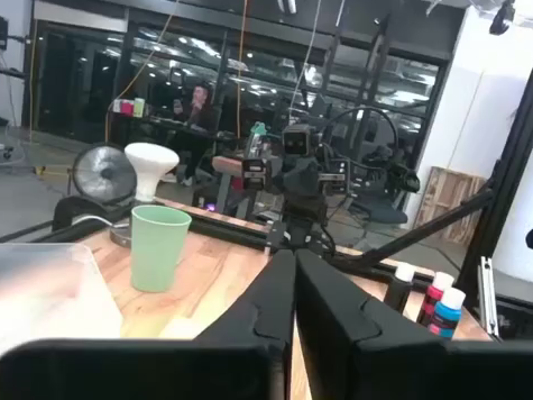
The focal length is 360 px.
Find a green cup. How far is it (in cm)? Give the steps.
Location: (153, 264)
Edge pixels: (161, 206), (161, 291)
Span in the image = 291 - 206 = 85 px
Physical span ≈ 12.4 cm
Distance from the camera = focal length × physical span / span in the image = 360 × 12.4 / 85 = 52.5 cm
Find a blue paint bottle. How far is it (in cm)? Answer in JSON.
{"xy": [447, 314], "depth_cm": 50.5}
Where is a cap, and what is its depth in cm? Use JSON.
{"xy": [404, 271], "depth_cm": 57.8}
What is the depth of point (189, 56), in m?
4.307
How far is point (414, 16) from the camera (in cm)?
413.3
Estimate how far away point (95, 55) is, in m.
4.320
